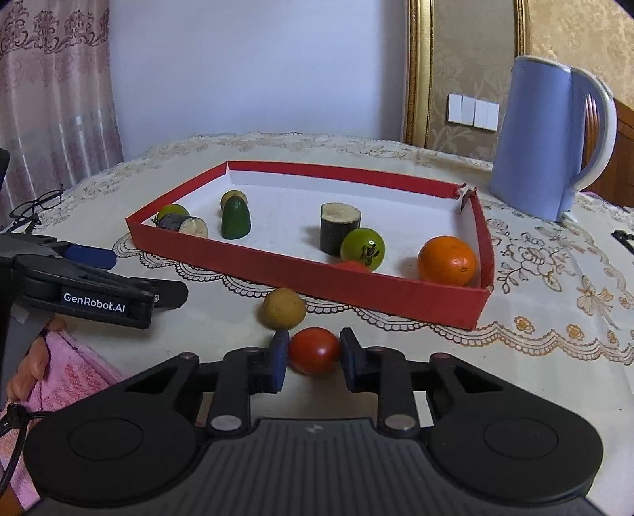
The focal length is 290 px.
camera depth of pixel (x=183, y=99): 93.4 cm
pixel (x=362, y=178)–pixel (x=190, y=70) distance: 98.2 cm
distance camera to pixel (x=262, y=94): 89.4 cm
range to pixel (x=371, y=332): 17.7 cm
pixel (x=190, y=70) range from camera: 86.7 cm
